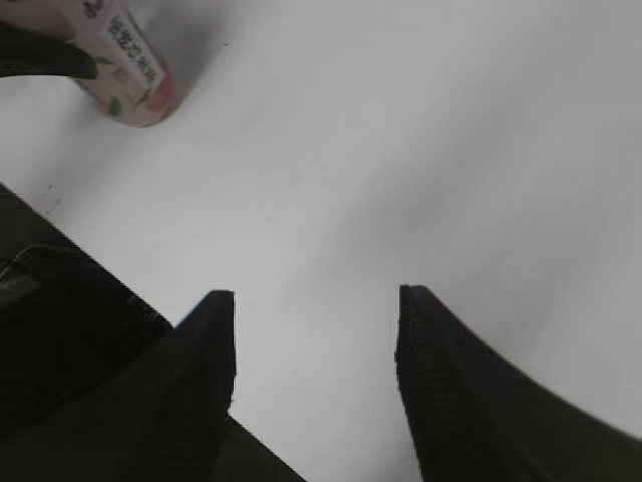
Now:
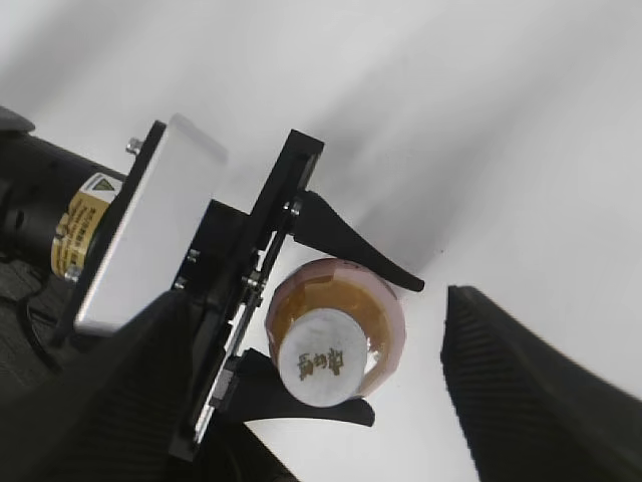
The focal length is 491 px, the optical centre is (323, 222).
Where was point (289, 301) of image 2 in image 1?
out of view
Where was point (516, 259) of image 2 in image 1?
[294, 45]
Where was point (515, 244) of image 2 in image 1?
[292, 32]
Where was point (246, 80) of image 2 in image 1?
out of view
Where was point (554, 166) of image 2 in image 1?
out of view
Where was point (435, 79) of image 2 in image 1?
out of view
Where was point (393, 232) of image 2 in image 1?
[186, 31]
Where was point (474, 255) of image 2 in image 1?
[259, 45]
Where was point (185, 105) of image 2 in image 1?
out of view
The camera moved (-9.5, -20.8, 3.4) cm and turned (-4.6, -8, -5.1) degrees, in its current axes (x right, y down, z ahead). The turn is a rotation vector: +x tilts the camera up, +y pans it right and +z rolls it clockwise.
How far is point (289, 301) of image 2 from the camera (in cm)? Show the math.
In image 1: out of view, so can't triangulate
Depth ≈ 20.9 cm
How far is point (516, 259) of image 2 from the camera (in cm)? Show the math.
In image 1: (294, 45)
Lens distortion: small
With the camera's turn undone = (294, 45) rotated by (4.6, 8, 5.1) degrees = (381, -1)
Disparity in y = -1 - 259 = -260 px
Pixels from centre = -1 - 222 = -223 px
Depth = (focal length * move down - pixels from centre * move ahead) / disparity = (491 * (-20.8) - (-223) * 3.4) / (-260) = (-10212.8 - (-758.2)) / (-260) = -9454.6 / (-260) = 36.4 cm
